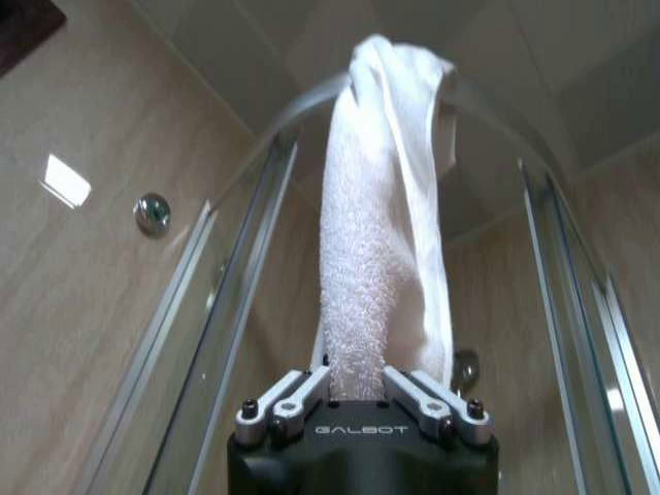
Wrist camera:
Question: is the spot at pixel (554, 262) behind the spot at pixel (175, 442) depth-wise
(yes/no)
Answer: Yes.

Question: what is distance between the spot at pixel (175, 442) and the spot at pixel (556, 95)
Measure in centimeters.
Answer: 118

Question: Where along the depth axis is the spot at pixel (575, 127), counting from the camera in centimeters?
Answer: 105

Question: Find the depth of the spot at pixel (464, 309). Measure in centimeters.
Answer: 125

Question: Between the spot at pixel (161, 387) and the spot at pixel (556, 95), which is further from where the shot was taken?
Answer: spot at pixel (556, 95)

